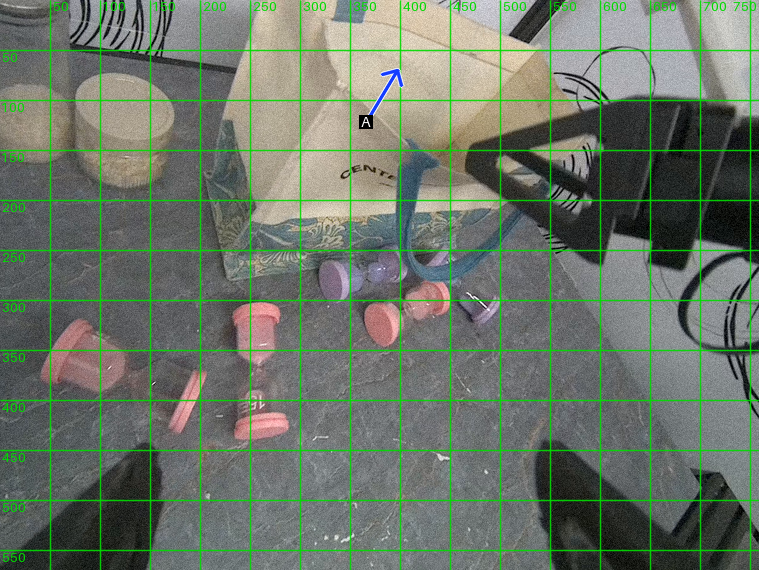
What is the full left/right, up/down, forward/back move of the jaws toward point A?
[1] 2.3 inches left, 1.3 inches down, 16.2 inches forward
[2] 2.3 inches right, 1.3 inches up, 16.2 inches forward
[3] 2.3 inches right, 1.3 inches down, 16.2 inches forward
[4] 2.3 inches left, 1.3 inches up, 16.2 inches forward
[2]
